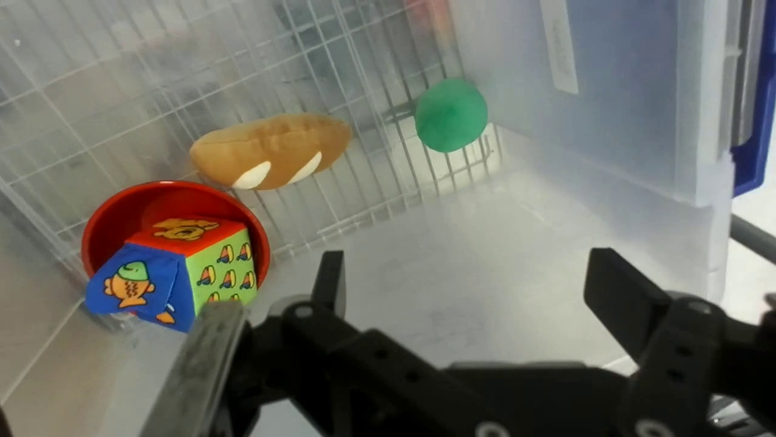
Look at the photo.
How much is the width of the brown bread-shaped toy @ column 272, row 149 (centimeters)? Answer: Just about 6.2cm.
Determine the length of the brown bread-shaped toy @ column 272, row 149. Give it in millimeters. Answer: close to 141mm
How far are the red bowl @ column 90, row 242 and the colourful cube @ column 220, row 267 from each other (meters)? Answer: I get 0.116m.
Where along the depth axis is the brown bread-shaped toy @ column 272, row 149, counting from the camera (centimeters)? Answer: Around 39.0cm.
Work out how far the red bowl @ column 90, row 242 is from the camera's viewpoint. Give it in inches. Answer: Roughly 15.5in from the viewpoint.
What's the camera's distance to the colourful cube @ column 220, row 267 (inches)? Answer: I'd estimate 15.6in.
